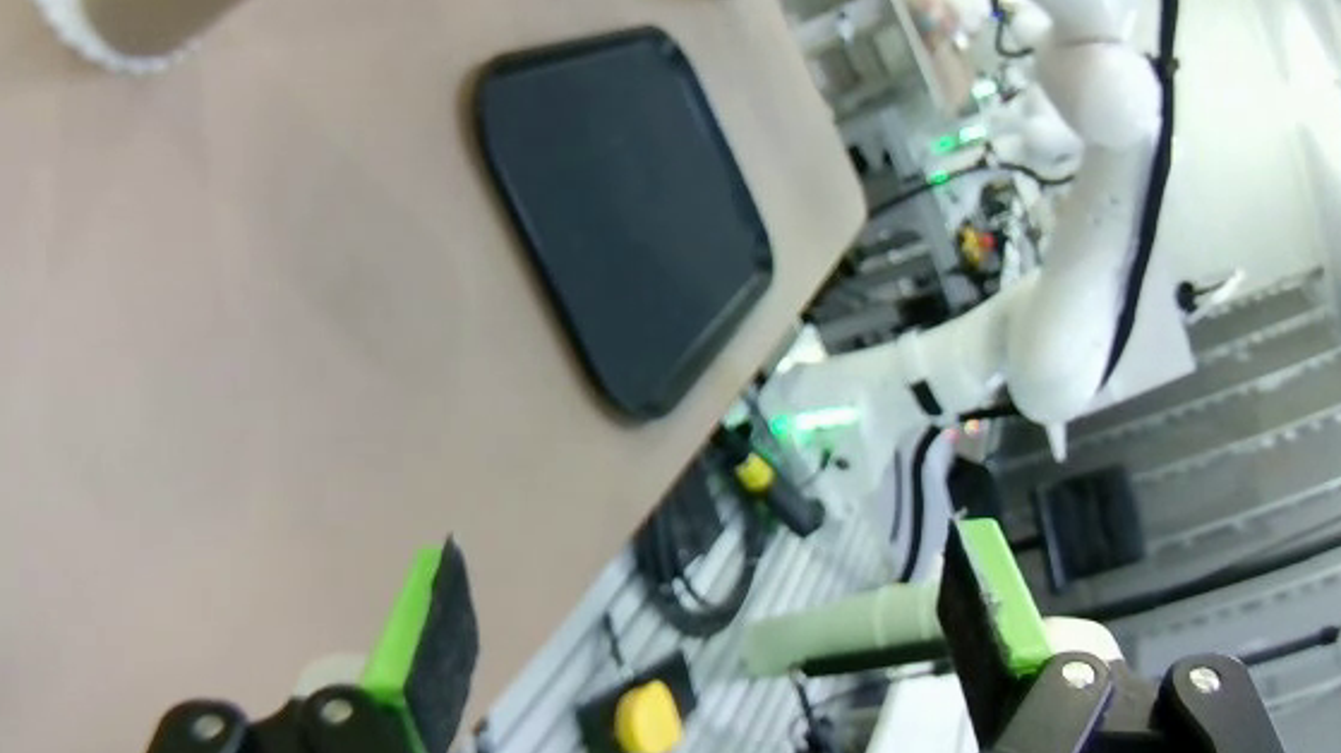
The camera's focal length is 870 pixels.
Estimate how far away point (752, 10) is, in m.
1.048
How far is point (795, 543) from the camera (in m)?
1.023
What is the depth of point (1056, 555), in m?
3.260
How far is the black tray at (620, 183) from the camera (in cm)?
65.8
